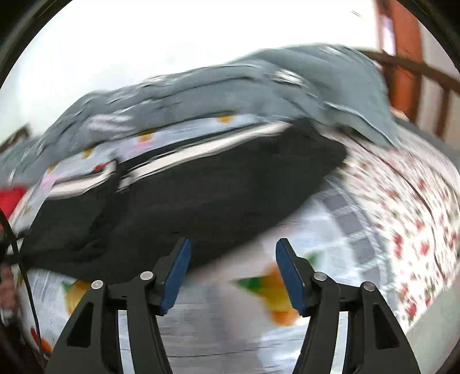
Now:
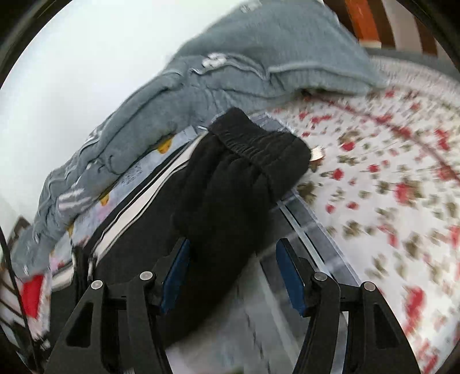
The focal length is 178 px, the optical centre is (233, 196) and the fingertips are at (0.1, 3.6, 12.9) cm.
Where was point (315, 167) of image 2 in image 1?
[344, 168]
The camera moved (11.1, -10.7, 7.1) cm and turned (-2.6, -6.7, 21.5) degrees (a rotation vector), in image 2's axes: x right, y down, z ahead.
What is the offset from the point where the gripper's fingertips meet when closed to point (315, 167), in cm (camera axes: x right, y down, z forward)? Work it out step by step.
In image 1: (344, 168)
Lens distortion: too large to triangulate
Estimated depth ≈ 17.0 cm
Right of the camera ≈ 8.6 cm
Down from the camera ≈ -3.0 cm
From the fingertips = (right, down, depth) - fingertips = (8.6, -3.0, 17.0) - (0.1, 3.6, 12.9) = (8.5, -6.6, 4.1) cm
Is that point where the fingertips would close? no
